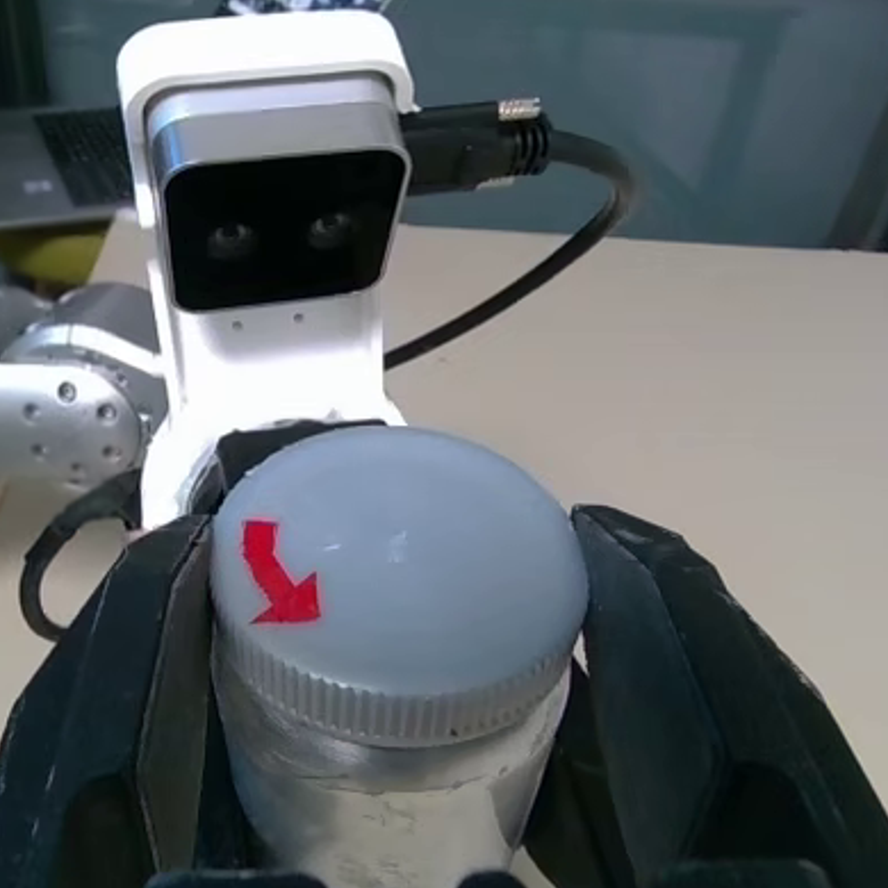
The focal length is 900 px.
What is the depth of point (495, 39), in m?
1.199
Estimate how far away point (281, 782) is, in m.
0.124
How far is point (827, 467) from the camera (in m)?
0.494
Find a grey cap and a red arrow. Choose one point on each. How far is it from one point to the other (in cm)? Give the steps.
Grey cap: at (404, 579), depth ~ 11.6 cm
Red arrow: at (292, 602), depth ~ 11.2 cm
Offset in the image plane ~ 1.4 cm
Depth offset = 11.6 - 11.2 = 0.4 cm
Total distance = sqrt(offset in the image plane**2 + depth offset**2) = sqrt(1.4**2 + 0.4**2) = 1.5 cm
